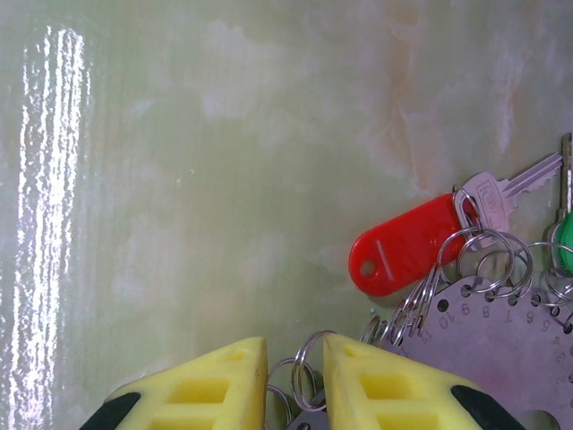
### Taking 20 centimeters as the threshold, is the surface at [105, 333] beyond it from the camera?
No.

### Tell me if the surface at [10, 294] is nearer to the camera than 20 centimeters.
Yes.

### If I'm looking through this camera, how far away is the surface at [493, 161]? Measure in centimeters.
Approx. 12.2 centimeters.

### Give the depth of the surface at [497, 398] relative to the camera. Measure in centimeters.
Approx. 12.3 centimeters.

